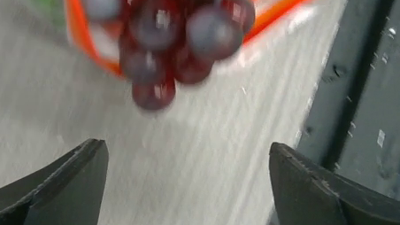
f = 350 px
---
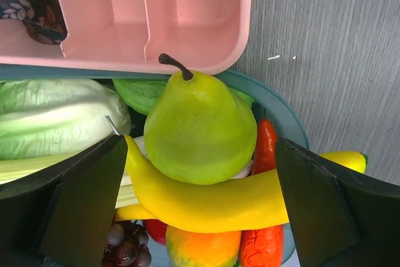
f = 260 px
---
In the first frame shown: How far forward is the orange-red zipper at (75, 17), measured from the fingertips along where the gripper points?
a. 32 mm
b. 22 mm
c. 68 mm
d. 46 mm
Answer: b. 22 mm
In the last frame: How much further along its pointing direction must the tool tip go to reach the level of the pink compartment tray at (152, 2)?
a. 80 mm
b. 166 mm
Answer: a. 80 mm
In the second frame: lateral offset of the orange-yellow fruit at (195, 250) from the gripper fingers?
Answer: Left by 5 mm.
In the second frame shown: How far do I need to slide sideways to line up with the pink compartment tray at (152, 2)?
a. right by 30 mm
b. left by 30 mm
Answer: b. left by 30 mm
